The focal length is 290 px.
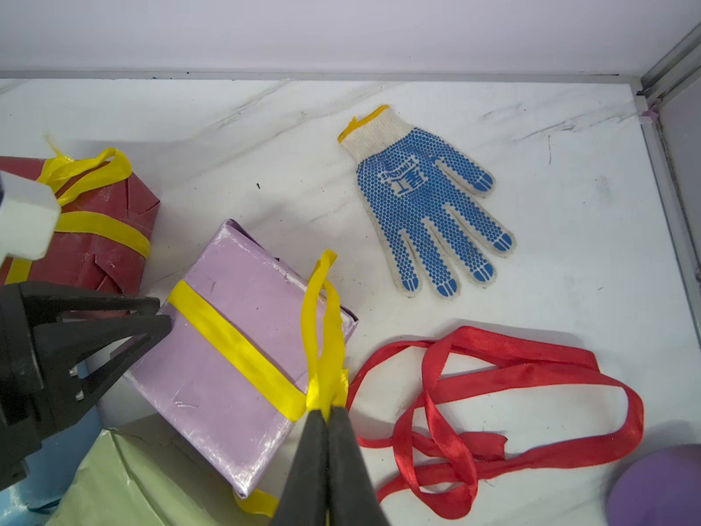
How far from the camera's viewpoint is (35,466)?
19.6cm

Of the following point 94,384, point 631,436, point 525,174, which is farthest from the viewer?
point 525,174

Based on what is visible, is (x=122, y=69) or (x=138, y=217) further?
(x=122, y=69)

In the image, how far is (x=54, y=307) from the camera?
0.562ft

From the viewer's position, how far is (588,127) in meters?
0.368

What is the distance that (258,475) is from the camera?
0.194m

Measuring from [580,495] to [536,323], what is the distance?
5.20 inches

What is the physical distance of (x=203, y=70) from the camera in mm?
403

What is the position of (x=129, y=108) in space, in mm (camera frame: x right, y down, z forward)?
(-296, -192, 363)

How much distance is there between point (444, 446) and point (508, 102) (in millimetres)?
365

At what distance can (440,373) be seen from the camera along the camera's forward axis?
0.907 ft

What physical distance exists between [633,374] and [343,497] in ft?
1.154

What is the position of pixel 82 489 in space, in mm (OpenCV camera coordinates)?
(-191, 150, 195)

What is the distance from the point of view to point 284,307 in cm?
22.3

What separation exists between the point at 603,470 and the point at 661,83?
43.0cm

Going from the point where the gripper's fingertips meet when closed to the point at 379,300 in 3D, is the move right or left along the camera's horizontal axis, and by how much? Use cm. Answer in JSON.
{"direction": "right", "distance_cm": 3.6}

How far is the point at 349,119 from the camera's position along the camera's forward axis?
365 mm

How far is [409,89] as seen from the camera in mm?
378

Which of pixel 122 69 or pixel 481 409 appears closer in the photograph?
pixel 481 409

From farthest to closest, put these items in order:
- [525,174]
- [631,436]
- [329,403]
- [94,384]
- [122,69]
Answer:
1. [122,69]
2. [525,174]
3. [631,436]
4. [94,384]
5. [329,403]

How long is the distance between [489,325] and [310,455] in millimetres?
272

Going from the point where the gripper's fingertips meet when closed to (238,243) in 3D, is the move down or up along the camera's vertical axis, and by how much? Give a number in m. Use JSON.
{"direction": "up", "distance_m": 0.064}

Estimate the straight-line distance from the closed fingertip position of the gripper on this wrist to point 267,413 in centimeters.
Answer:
12.8

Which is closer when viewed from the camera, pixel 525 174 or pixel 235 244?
pixel 235 244

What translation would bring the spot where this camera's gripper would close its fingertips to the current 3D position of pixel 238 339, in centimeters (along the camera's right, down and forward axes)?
(-7.6, 0.4, 11.8)

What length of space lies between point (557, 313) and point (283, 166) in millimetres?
323

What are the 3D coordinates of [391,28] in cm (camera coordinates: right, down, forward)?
(4.9, -26.6, 35.8)
